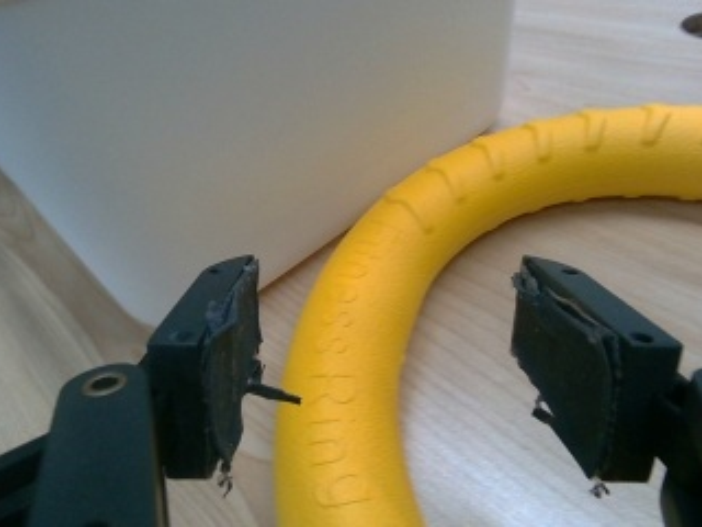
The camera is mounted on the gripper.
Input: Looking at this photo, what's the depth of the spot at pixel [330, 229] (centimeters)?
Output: 22.9
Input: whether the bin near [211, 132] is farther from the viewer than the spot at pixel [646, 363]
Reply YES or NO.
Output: YES
